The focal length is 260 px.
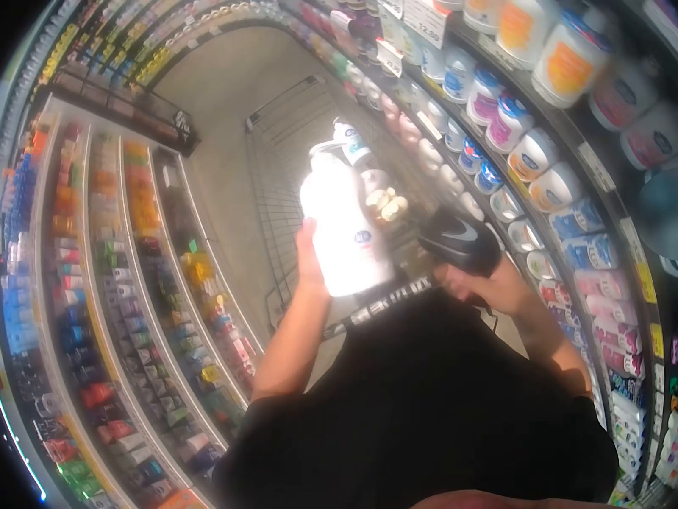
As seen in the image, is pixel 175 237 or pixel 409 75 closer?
pixel 409 75

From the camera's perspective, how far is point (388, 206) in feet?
2.723

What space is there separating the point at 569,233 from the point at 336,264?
59.8 cm

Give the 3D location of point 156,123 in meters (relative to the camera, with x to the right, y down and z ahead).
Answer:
(-1.418, -0.982, 1.433)

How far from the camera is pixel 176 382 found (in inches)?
33.56

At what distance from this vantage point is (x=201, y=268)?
4.695 feet

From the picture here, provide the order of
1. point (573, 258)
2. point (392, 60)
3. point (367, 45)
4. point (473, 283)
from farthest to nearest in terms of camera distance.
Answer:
point (367, 45), point (392, 60), point (573, 258), point (473, 283)

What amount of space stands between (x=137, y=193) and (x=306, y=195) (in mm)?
1484

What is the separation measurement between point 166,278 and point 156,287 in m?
0.099

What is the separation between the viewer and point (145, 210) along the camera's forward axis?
1.227 m

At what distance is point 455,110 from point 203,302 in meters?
1.489

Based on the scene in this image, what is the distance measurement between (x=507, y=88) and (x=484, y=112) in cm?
18.1

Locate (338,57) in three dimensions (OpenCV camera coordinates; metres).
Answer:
(-0.028, -1.114, 1.173)

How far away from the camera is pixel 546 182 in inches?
17.54

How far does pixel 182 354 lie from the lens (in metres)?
1.007

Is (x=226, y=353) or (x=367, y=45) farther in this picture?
(x=226, y=353)

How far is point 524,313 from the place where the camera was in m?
0.266

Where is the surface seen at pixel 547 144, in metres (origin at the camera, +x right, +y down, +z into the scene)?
(0.446, -0.241, 0.391)

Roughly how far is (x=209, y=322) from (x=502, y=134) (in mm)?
1528

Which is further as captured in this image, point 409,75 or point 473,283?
point 409,75

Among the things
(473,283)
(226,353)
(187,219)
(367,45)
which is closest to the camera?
(473,283)

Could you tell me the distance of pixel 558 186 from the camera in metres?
0.406

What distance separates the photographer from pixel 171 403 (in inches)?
30.76
